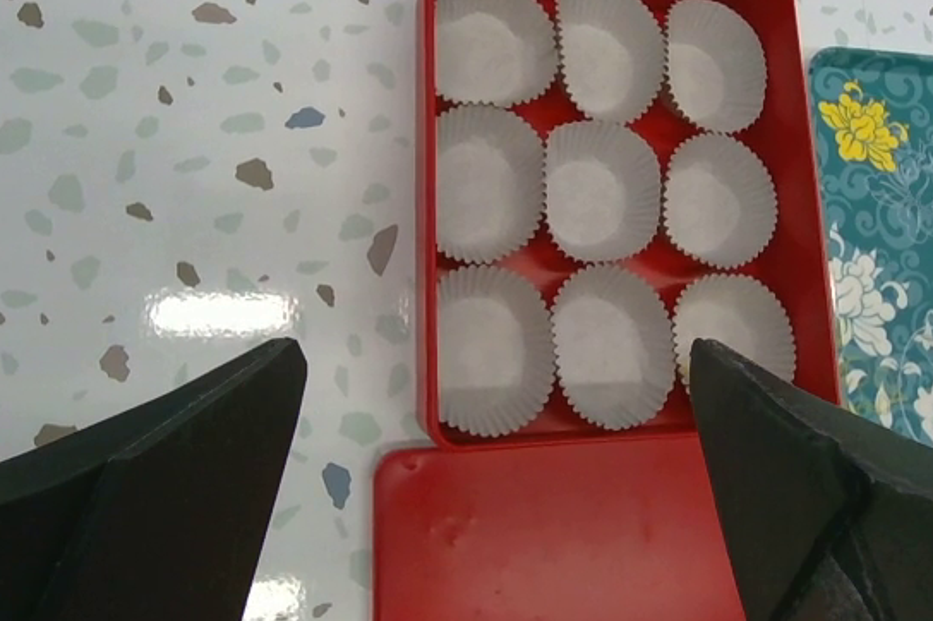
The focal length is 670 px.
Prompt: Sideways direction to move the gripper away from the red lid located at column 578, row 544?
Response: left

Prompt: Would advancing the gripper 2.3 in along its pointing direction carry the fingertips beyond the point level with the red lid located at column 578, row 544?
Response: yes

